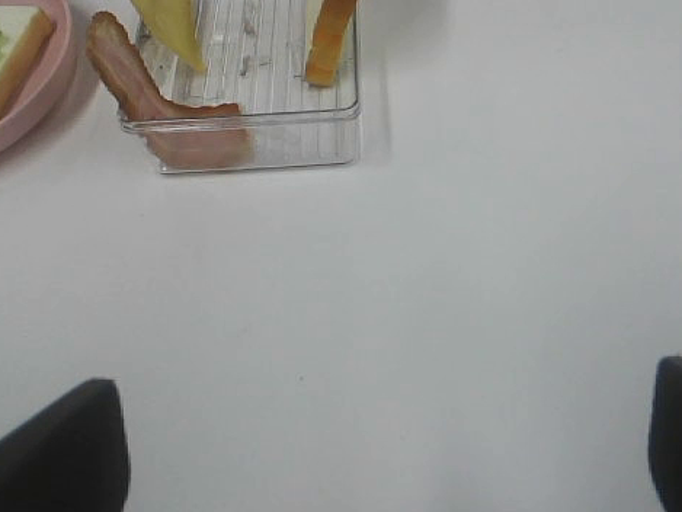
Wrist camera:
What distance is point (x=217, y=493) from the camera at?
In this image, the depth of point (x=217, y=493) is roughly 13.2 in.
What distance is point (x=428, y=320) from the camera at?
In this image, the depth of point (x=428, y=320) is roughly 14.7 in.
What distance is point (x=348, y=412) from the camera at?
In this image, the depth of point (x=348, y=412) is roughly 13.8 in.
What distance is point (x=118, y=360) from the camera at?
In this image, the depth of point (x=118, y=360) is roughly 14.8 in.
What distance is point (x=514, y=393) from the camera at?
In this image, the depth of point (x=514, y=393) is roughly 13.7 in.
